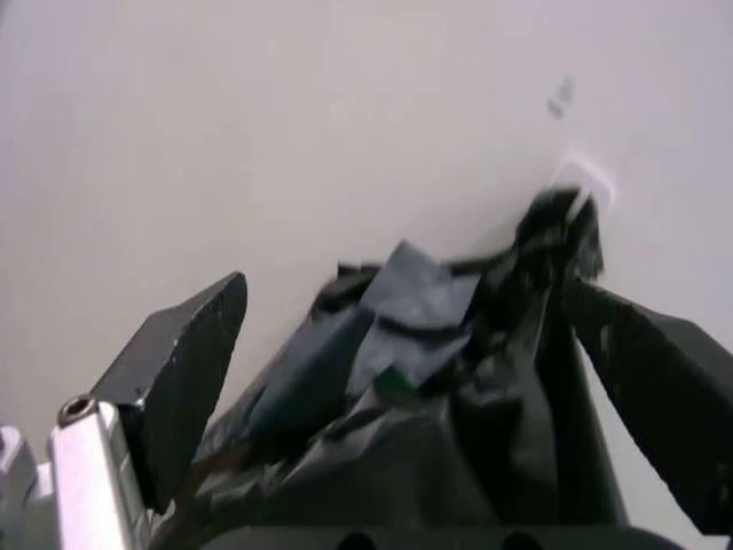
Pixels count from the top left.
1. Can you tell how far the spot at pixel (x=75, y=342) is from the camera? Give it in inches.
It's about 19.0 in away.
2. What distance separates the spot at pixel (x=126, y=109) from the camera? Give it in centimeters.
The camera is 49.7 cm from the spot at pixel (x=126, y=109).
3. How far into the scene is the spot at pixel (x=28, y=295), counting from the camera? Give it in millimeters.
Roughly 514 mm from the viewpoint.
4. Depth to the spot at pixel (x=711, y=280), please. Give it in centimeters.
The depth is 30.6 cm.
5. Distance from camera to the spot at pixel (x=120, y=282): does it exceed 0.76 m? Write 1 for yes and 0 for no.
0
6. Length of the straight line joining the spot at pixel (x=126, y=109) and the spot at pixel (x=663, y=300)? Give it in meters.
Best guess: 0.630 m.
